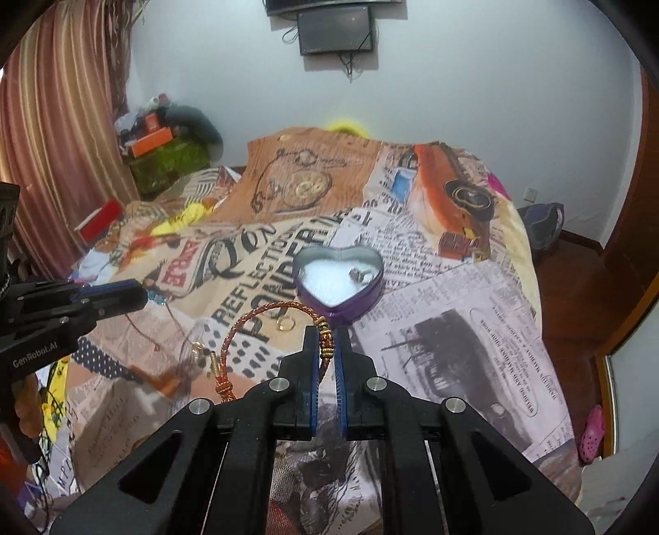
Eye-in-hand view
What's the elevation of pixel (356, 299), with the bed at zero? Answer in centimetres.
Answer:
2.0 centimeters
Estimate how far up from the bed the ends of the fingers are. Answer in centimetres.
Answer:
9.0 centimeters
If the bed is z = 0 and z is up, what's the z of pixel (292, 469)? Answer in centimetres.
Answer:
2.4 centimeters
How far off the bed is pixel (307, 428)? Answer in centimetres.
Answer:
12.5 centimeters
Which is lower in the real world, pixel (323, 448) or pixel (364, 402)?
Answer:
Pixel (323, 448)
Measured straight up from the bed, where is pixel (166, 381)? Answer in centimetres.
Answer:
1.5 centimeters
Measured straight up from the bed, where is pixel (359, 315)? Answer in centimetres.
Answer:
0.0 centimeters
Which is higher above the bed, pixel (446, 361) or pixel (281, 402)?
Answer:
Pixel (281, 402)
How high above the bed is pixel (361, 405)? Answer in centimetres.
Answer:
12.3 centimeters
